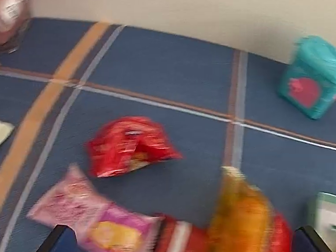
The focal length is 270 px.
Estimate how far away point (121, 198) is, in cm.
24.8
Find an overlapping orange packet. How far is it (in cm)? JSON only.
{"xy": [238, 233], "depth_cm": 20.5}
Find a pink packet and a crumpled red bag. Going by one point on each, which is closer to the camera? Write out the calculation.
Pink packet: at (95, 224), depth ≈ 20.0 cm
Crumpled red bag: at (130, 150), depth ≈ 23.2 cm
Compare the depths: 20.0 < 23.2
Closer to the camera: pink packet
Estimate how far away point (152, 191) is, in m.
0.257
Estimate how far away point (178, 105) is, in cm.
31.6
